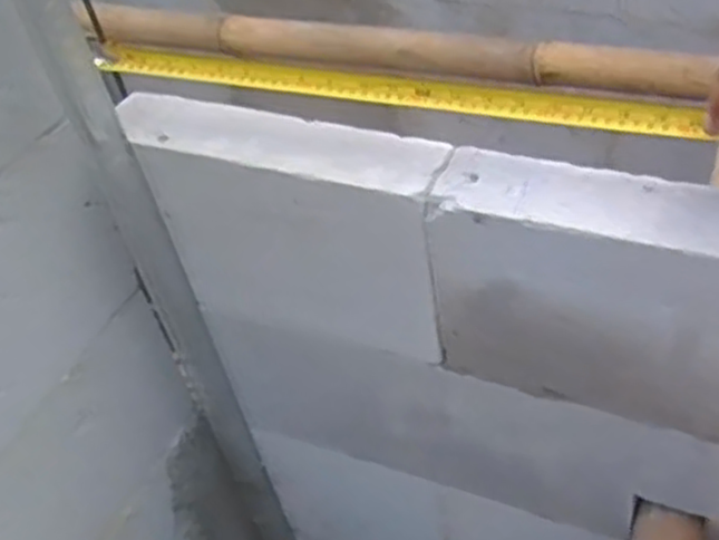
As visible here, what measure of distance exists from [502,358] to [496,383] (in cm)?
3.7

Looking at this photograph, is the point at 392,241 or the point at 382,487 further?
the point at 382,487

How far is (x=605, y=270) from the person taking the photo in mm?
597

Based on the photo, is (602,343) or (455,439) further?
(455,439)

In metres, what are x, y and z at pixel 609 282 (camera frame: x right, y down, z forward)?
(0.182, 0.009, 0.605)

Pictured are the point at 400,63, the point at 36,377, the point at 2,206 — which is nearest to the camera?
the point at 2,206

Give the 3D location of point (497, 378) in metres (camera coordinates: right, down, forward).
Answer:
(0.122, 0.096, 0.744)

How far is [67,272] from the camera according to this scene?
2.675 ft

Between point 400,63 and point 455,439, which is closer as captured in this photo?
point 455,439

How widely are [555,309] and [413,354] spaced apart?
0.171m

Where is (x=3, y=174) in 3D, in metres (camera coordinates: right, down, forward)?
(-0.293, -0.079, 0.727)

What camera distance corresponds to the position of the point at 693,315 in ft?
1.938

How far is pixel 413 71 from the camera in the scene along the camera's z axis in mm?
1477

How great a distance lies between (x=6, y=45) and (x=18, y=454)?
36.8 centimetres

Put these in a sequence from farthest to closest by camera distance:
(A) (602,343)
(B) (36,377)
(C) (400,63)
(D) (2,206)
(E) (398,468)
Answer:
(C) (400,63)
(E) (398,468)
(B) (36,377)
(D) (2,206)
(A) (602,343)

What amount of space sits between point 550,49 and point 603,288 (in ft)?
2.737

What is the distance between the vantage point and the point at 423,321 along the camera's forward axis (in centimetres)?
74.2

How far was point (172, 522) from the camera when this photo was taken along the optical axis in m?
1.053

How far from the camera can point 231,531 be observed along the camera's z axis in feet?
3.791

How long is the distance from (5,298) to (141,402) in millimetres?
244

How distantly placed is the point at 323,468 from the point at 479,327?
0.391 meters

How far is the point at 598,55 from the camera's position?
4.323 ft

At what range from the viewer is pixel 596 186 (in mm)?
621
